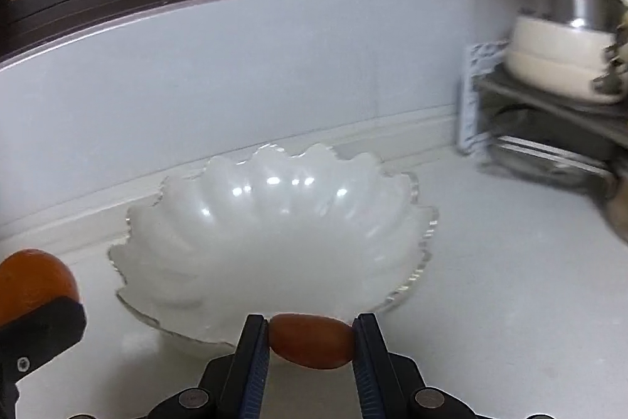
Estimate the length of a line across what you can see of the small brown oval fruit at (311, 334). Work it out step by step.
Real size ≈ 1.6 cm
Endpoints: (308, 367), (313, 315)
Size in the image = √((313 − 308)² + (367 − 315)²) = 52 px
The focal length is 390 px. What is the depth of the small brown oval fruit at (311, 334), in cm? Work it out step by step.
Depth = focal length × real size ÷ size in the image = 390 × 1.6 ÷ 52 = 12.0 cm
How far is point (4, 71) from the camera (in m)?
0.307
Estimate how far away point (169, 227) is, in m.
0.387
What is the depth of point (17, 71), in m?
0.315
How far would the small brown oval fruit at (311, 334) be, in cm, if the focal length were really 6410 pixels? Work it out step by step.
Depth = focal length × real size ÷ size in the image = 6410 × 1.6 ÷ 52 = 197.2 cm
